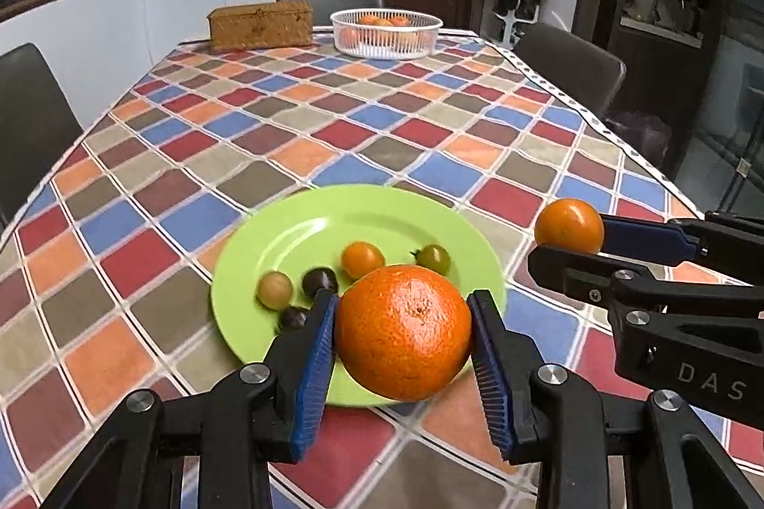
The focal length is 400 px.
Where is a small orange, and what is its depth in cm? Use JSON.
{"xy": [401, 320], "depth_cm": 9.8}
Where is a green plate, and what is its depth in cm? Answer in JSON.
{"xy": [304, 230], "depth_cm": 33.7}
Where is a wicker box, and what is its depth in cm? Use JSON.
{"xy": [269, 24], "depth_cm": 83.4}
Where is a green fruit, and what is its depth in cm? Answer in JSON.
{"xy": [441, 257], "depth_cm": 30.2}
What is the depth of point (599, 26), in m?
1.717
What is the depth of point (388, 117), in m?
0.567
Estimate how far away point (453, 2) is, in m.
2.294
